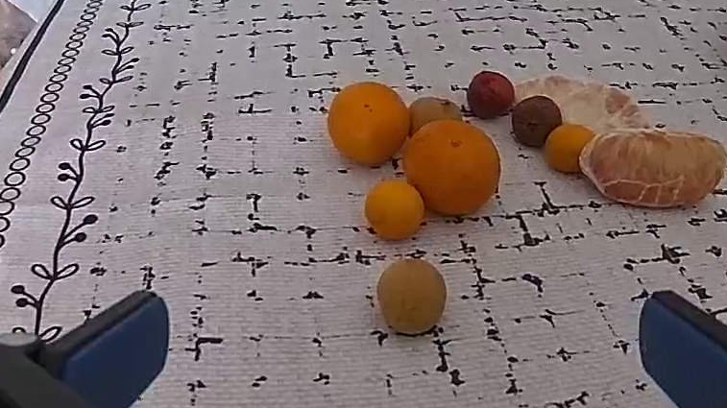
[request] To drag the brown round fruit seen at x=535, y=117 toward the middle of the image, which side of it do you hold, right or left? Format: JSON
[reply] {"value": "left"}
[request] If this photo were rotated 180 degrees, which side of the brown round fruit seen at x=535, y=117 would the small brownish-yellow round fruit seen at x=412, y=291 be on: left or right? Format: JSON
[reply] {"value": "right"}
